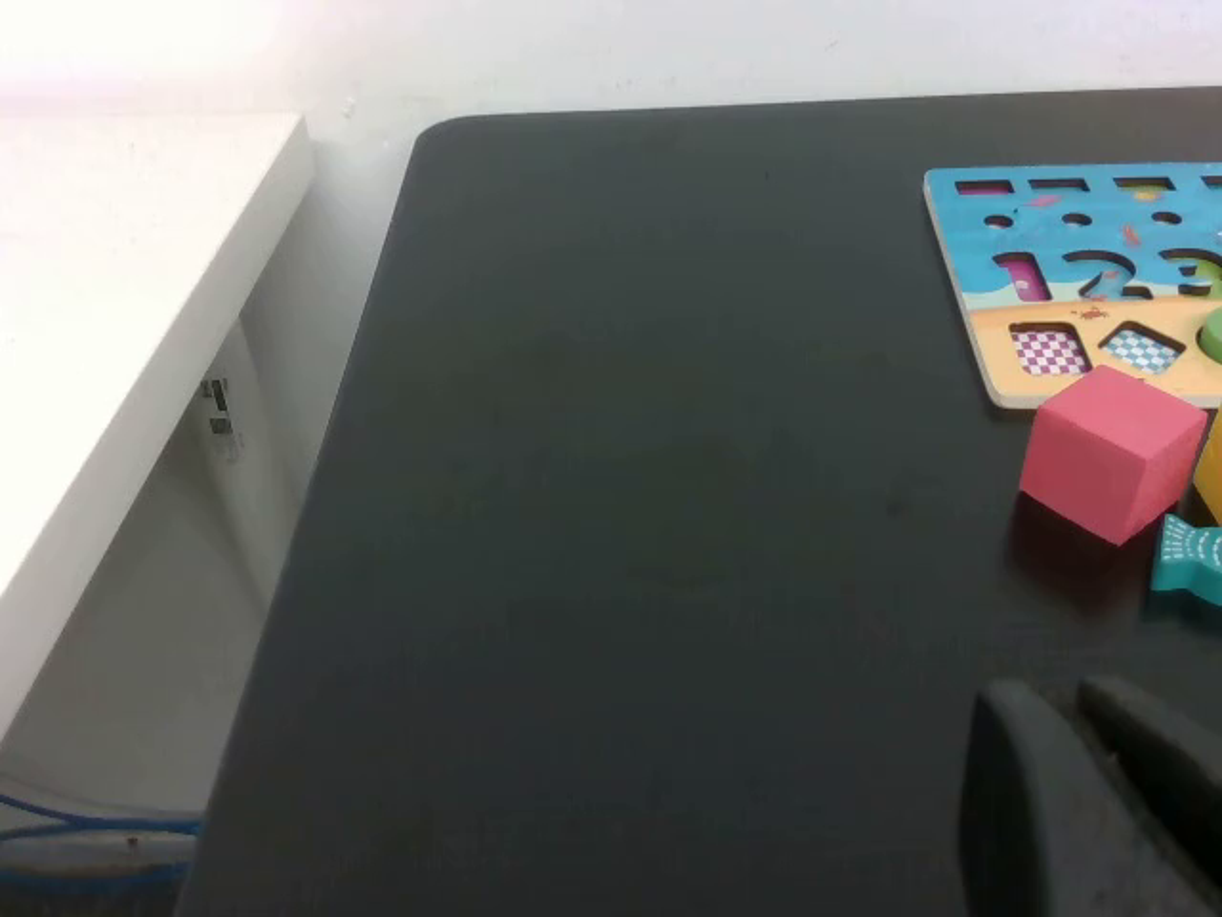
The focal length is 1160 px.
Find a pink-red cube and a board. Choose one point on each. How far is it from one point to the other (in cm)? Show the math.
Pink-red cube: at (1108, 453), depth ≈ 36.5 cm
Board: at (1070, 285), depth ≈ 48.8 cm
Gap across the image ≈ 8.0 cm
Depth gap = 48.8 − 36.5 = 12.3 cm
Total distance = √(gap across the image² + depth gap²) = √(8.0² + 12.3²) = 14.7 cm
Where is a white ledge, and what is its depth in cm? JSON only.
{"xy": [117, 362], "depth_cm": 46.4}
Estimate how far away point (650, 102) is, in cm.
66.6
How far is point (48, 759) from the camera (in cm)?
95.7
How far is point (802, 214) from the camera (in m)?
0.56
